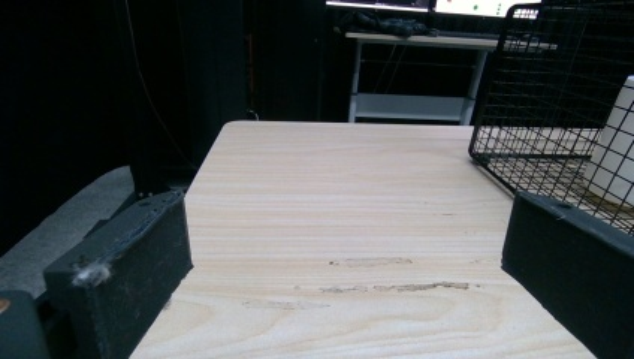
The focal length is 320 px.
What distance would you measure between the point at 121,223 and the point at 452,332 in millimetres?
171

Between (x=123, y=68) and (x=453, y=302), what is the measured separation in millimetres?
1435

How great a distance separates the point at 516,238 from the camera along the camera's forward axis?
77 mm

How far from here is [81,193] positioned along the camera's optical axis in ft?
5.04

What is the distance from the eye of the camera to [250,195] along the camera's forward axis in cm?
29.3

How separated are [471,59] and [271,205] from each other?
6.950 ft

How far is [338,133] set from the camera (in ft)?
1.49

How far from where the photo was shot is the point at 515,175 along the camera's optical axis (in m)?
0.35

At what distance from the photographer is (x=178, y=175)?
168.7cm

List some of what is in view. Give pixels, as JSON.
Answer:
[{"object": "basket", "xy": [552, 90]}, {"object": "cup", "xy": [616, 141]}]

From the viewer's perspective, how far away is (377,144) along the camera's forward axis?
426mm

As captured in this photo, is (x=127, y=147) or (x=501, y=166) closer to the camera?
(x=501, y=166)

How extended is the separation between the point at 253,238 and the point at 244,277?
1.55 inches

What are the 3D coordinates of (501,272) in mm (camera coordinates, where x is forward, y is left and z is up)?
(214, -124, -63)

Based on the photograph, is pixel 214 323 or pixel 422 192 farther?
pixel 422 192

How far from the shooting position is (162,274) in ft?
0.23

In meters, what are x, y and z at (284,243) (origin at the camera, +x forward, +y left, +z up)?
(0.234, 0.022, -0.046)

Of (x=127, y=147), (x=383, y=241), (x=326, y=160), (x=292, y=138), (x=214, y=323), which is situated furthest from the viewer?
(x=127, y=147)
